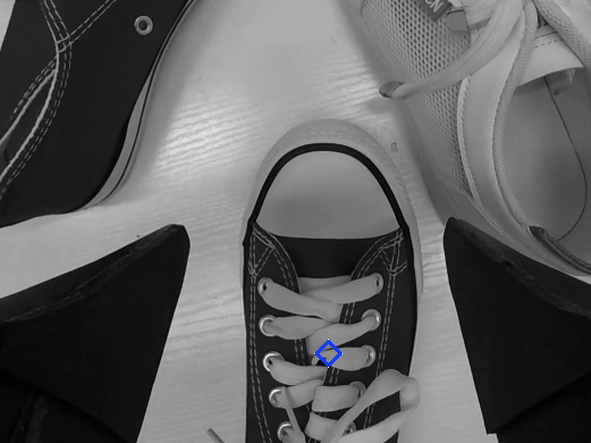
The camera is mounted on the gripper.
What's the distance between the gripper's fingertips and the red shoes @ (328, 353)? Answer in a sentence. The Euclidean distance from the gripper fingertips to the red shoes @ (328, 353) is 3 in.
